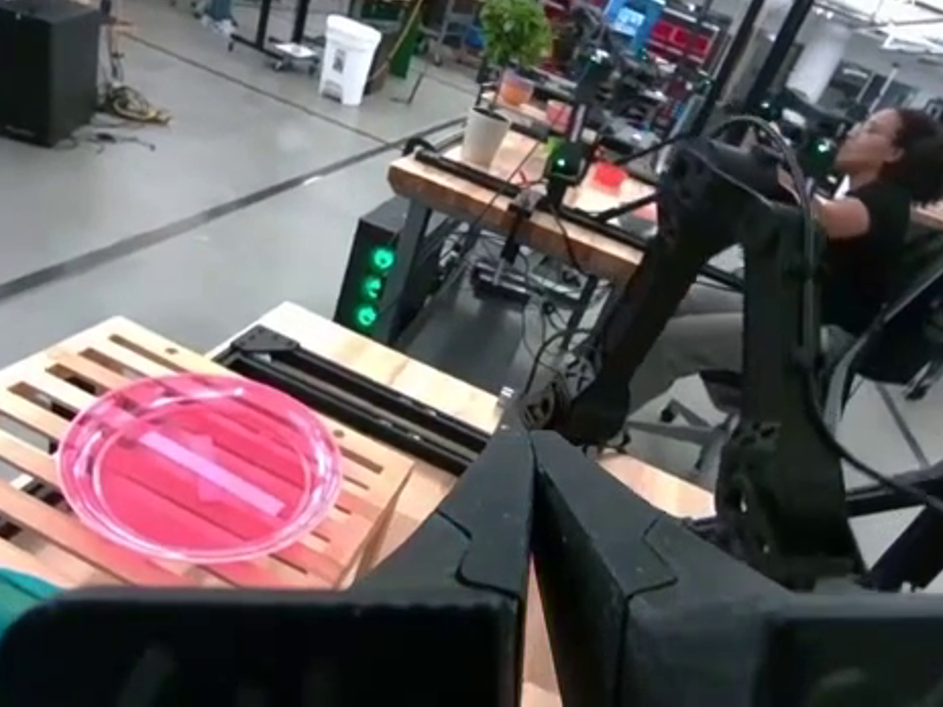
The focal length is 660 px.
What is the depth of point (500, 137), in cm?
195.3
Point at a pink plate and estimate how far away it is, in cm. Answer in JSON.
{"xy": [196, 453], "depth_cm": 40.1}
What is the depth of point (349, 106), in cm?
528.9
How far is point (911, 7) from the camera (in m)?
4.278
